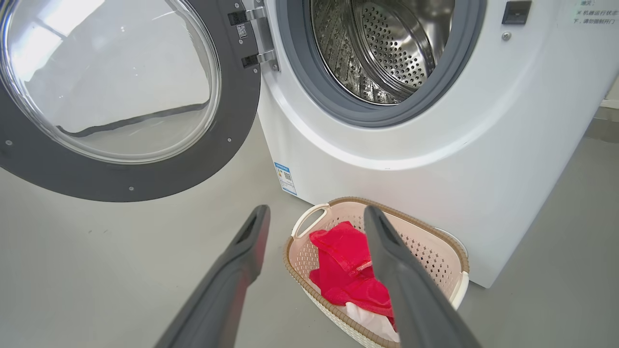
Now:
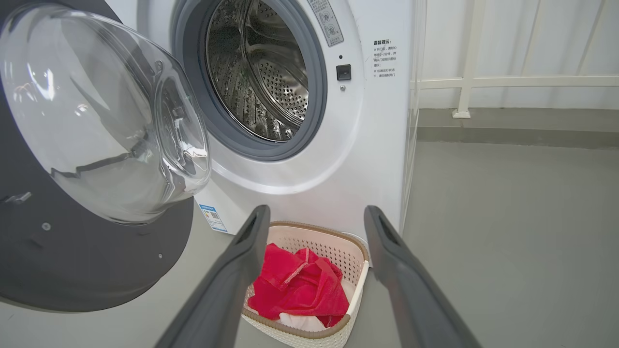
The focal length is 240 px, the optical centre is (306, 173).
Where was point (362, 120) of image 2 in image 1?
[528, 87]
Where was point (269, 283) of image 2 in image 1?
[338, 265]
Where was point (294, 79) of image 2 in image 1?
[403, 29]
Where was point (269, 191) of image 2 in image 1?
[354, 161]
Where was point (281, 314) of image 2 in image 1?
[348, 303]
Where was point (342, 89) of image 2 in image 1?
[505, 37]
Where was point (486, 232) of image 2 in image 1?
out of view
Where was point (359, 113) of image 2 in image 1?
[523, 77]
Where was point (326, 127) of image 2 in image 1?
[458, 91]
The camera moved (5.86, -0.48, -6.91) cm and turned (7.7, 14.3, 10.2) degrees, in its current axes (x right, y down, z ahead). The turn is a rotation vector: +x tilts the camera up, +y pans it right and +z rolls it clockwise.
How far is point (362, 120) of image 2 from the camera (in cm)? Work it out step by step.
In image 1: (528, 87)
Lens distortion: too large to triangulate
Depth ≈ 35.9 cm
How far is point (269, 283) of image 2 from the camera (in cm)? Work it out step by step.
In image 1: (338, 265)
Lens distortion: small
With the camera's turn undone = (338, 265) rotated by (-7.7, -14.3, -10.2) degrees = (298, 301)
Parallax in x = 298 - 269 = 29 px
Pixels from centre = 298 - 306 = -8 px
Depth = (focal length · move right - pixels from centre · move ahead) / parallax = (240 · 5.86 - (-8) · (-6.91)) / 29 = (1406.4 - 55.28) / 29 = 1351.12 / 29 = 46.6 cm
